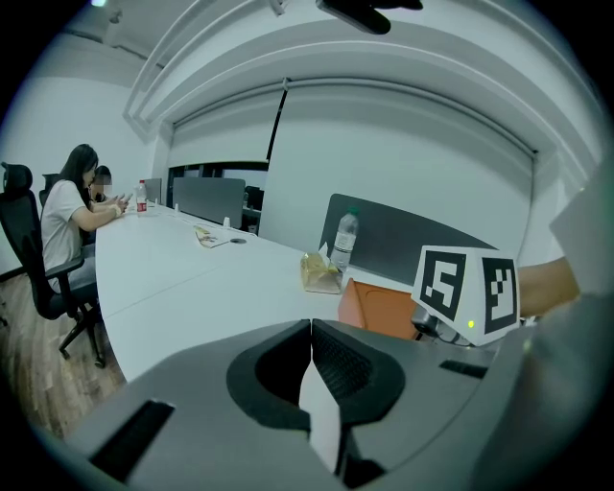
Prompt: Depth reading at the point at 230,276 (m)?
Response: 0.331m

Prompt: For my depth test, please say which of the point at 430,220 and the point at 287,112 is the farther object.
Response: The point at 287,112

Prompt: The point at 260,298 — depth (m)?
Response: 0.285m

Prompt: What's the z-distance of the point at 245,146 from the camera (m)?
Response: 0.861m

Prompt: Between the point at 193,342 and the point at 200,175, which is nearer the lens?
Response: The point at 193,342

